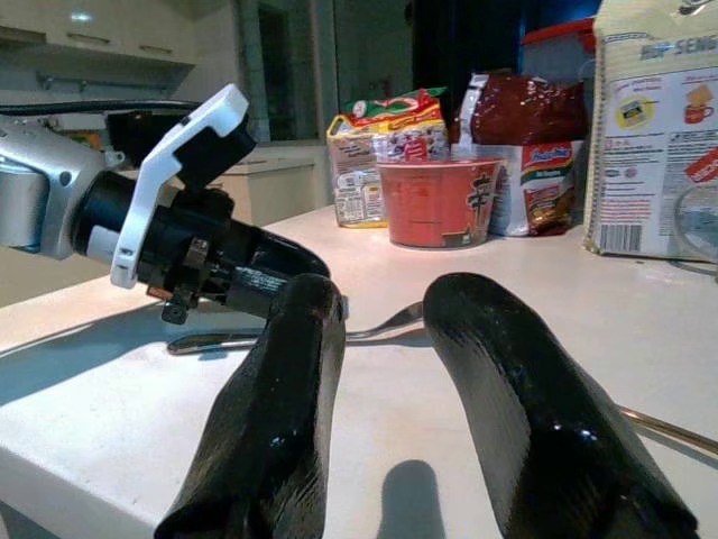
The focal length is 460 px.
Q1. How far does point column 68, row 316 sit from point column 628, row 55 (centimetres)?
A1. roughly 45.6 centimetres

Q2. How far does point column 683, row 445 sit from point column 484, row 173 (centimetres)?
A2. roughly 30.8 centimetres

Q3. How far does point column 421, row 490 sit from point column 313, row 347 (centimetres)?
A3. roughly 9.9 centimetres

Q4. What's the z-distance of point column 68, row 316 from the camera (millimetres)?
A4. roughly 318 millimetres

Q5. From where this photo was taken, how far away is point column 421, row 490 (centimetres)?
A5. roughly 14.3 centimetres

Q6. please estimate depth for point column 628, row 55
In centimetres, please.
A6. roughly 34.8 centimetres

